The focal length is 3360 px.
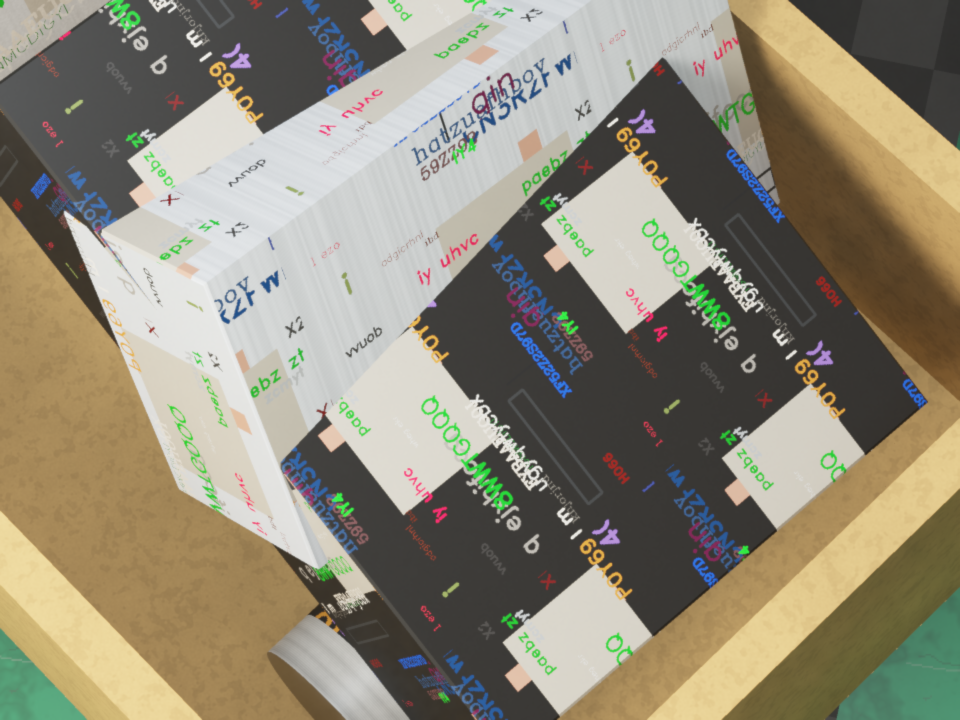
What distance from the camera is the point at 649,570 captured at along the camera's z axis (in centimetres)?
85.6

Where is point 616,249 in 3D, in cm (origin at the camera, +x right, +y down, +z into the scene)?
(3.5, -2.8, 86.6)

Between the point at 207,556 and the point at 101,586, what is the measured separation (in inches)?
1.26

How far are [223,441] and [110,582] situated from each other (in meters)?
0.144

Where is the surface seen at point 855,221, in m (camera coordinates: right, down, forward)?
(0.106, -0.039, 0.948)

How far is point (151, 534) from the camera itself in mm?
985

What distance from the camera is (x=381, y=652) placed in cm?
87.2

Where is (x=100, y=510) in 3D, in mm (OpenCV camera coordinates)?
(-111, 44, 988)

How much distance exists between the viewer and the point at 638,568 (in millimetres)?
855

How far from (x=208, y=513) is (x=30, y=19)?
0.502ft

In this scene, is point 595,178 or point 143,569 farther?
point 143,569

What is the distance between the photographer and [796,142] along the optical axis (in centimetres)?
93.9

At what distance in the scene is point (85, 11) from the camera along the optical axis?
993 millimetres

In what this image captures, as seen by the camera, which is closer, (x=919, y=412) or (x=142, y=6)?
(x=142, y=6)

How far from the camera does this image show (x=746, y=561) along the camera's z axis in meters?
0.973

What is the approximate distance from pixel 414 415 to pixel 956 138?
252 mm

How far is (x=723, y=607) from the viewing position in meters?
0.968

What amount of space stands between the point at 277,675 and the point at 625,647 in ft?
0.497

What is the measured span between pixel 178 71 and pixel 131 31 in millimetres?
15

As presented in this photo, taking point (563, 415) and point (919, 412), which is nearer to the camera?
point (563, 415)

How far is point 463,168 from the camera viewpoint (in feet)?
2.764
